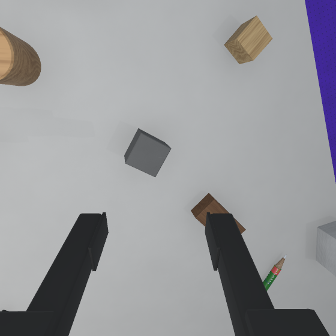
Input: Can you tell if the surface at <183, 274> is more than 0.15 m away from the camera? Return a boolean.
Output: True
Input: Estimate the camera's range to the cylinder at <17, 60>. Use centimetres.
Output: 17.0 cm.
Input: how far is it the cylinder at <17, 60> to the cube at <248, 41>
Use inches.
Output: 8.4 in or so.
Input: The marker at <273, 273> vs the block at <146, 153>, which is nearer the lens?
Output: I'd say the block.
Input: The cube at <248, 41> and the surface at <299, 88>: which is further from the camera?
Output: Probably the surface at <299, 88>.
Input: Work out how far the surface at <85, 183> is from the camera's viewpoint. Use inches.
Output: 10.5 in.
